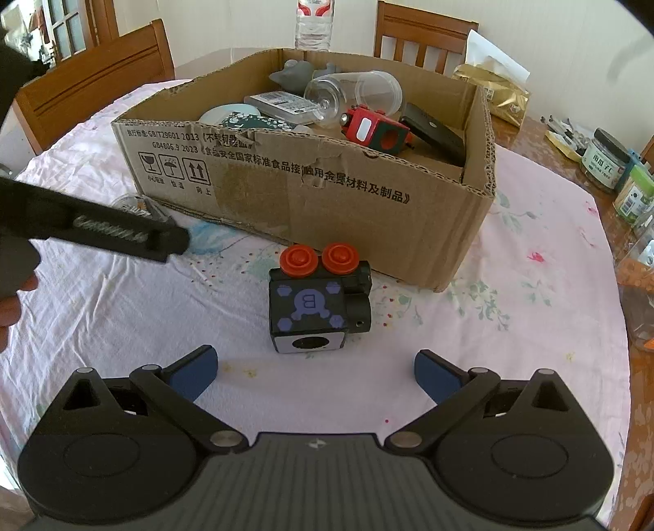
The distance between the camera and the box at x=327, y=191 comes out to 14.4 cm.
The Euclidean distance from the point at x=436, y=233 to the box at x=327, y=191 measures 5.6 cm.
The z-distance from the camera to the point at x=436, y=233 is 13.5 cm.
